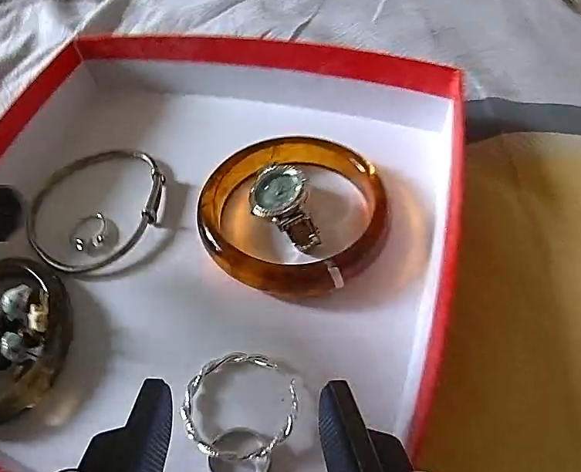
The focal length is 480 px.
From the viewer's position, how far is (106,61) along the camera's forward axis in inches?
9.35

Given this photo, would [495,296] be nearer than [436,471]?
No

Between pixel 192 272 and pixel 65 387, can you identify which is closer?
pixel 65 387

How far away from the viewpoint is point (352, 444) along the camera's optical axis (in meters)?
0.088

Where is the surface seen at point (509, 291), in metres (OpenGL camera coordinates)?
(0.081, -0.019, -0.161)

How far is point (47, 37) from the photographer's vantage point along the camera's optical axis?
0.300 m

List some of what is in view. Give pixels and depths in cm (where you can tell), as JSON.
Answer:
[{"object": "amber bangle", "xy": [235, 271]}, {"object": "red box", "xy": [436, 240]}, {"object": "watch", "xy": [282, 197], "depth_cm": 18.0}]

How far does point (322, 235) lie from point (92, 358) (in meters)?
0.100

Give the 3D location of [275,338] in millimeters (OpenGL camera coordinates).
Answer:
(-5, -36, -165)

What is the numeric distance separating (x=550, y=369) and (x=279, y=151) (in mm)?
139

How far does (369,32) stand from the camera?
0.265 metres

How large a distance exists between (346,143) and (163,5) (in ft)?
0.648

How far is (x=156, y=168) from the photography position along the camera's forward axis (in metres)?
0.211

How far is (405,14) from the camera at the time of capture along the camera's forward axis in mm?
282

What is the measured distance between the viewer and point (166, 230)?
0.641ft

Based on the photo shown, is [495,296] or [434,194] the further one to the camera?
[434,194]

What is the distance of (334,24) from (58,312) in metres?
0.226

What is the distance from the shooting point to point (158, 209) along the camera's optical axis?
20.2 cm
